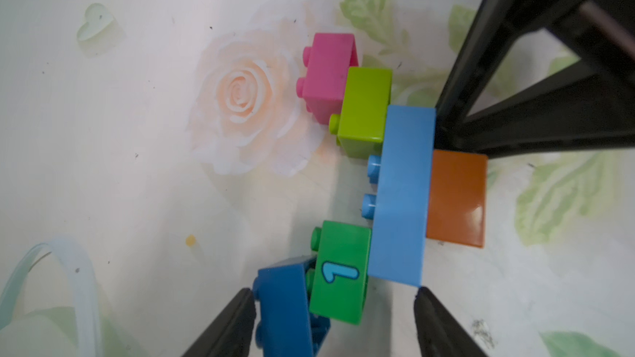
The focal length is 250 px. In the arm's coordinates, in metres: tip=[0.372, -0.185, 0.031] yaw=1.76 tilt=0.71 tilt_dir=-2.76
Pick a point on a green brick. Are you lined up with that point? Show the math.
Green brick: pixel (341, 270)
Going straight down, the gripper lands at: (337, 302)
Offset right in the picture ≈ 0.002 m
Offset up in the picture ≈ 0.012 m
Picture right, in the arm's axes = (cos(yaw), sin(yaw)) = (cos(1.76), sin(1.76)) = (-0.188, 0.982)
Picture up, in the arm's axes = (-sin(yaw), cos(yaw)) = (-0.982, -0.188)
Move = offset right * picture right + offset up * picture up = 0.002 * (-0.188, 0.982) + 0.012 * (-0.982, -0.188) = (-0.012, 0.000) m
New position = tip + move = (0.372, -0.185) + (-0.012, 0.000) = (0.360, -0.185) m
Distance to move = sqrt((-0.012)^2 + 0.000^2) = 0.012 m
Lined up (within 0.02 m)? 0.012 < 0.02, so yes
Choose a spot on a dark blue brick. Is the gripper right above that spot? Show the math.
Dark blue brick: pixel (286, 319)
Going straight down, the gripper lands at: (337, 302)
Offset right in the picture ≈ -0.019 m
Offset up in the picture ≈ -0.005 m
Picture right, in the arm's axes = (cos(yaw), sin(yaw)) = (cos(1.76), sin(1.76)) = (-0.188, 0.982)
Picture up, in the arm's axes = (-sin(yaw), cos(yaw)) = (-0.982, -0.188)
Move = offset right * picture right + offset up * picture up = -0.019 * (-0.188, 0.982) + (-0.005) * (-0.982, -0.188) = (0.008, -0.018) m
New position = tip + move = (0.372, -0.185) + (0.008, -0.018) = (0.380, -0.203) m
Distance to move = sqrt(0.008^2 + (-0.018)^2) = 0.01970 m
Lined up (within 0.02 m)? 0.01970 < 0.02, so yes
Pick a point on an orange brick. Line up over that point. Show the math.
Orange brick: pixel (456, 198)
Going straight down, the gripper lands at: (337, 302)
Offset right in the picture ≈ 0.047 m
Offset up in the picture ≈ 0.036 m
Picture right, in the arm's axes = (cos(yaw), sin(yaw)) = (cos(1.76), sin(1.76)) = (-0.188, 0.982)
Picture up, in the arm's axes = (-sin(yaw), cos(yaw)) = (-0.982, -0.188)
Move = offset right * picture right + offset up * picture up = 0.047 * (-0.188, 0.982) + 0.036 * (-0.982, -0.188) = (-0.044, 0.039) m
New position = tip + move = (0.372, -0.185) + (-0.044, 0.039) = (0.328, -0.146) m
Distance to move = sqrt((-0.044)^2 + 0.039^2) = 0.059 m
Already lined up (within 0.02 m)? 0.059 >= 0.02, so no
